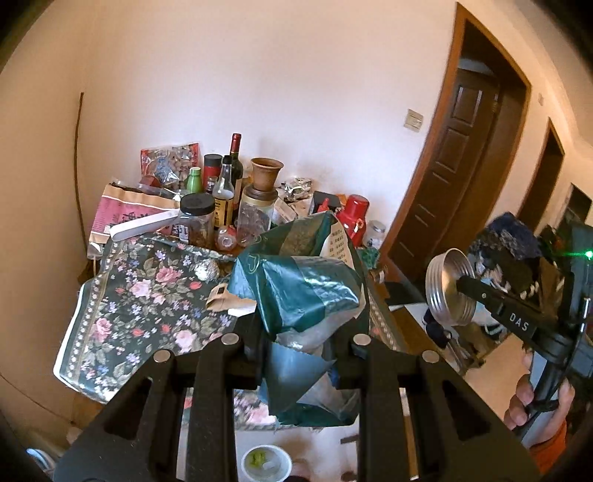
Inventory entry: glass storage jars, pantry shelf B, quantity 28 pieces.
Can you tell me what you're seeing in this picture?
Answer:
I see my gripper in front of a crumpled green bag, with a cloth-covered table crowded with jars and bottles against a pale wall, and doorways to the right.
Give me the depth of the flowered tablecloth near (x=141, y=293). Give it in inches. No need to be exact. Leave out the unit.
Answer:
16
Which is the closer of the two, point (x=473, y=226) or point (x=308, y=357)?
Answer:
point (x=308, y=357)
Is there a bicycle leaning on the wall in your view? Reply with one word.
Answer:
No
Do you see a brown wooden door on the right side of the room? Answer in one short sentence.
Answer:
Yes, there is a brown wooden door on the right.
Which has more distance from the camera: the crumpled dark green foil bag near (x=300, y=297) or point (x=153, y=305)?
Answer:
point (x=153, y=305)
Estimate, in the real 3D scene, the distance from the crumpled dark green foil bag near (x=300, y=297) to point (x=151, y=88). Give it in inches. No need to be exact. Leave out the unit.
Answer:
36
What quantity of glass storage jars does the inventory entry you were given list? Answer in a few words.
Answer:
28 pieces
